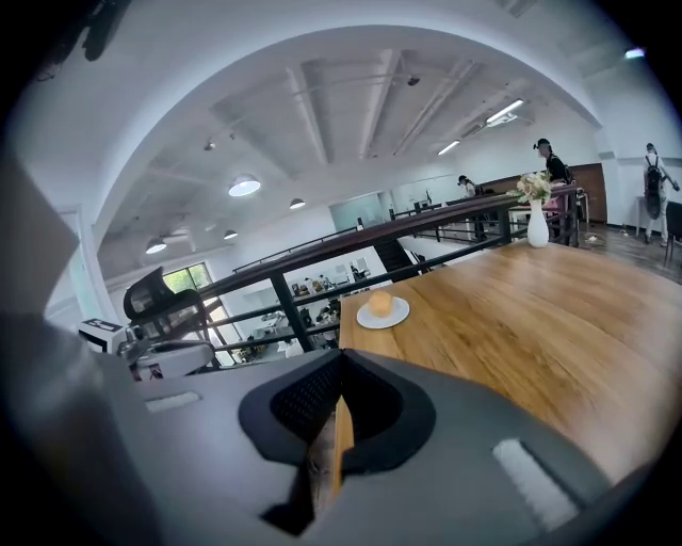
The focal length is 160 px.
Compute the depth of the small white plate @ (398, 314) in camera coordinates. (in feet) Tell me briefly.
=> Close to 1.4 feet.
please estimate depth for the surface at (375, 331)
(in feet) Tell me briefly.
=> I'd estimate 1.3 feet.
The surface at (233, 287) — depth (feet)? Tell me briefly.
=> I'd say 2.3 feet.
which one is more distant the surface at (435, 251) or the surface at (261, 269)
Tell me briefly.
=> The surface at (435, 251).
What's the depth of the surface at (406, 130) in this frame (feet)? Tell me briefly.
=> The depth is 13.0 feet.
